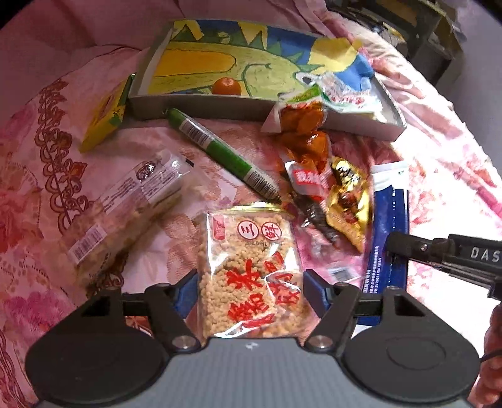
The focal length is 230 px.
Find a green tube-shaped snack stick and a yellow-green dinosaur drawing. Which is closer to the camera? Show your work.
Green tube-shaped snack stick: pixel (221, 154), depth ≈ 20.3 cm
Yellow-green dinosaur drawing: pixel (196, 78), depth ≈ 25.8 cm
Compare the depths: 20.3 < 25.8
Closer: green tube-shaped snack stick
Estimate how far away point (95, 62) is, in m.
0.243
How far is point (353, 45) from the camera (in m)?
0.327
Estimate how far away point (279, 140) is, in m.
0.224
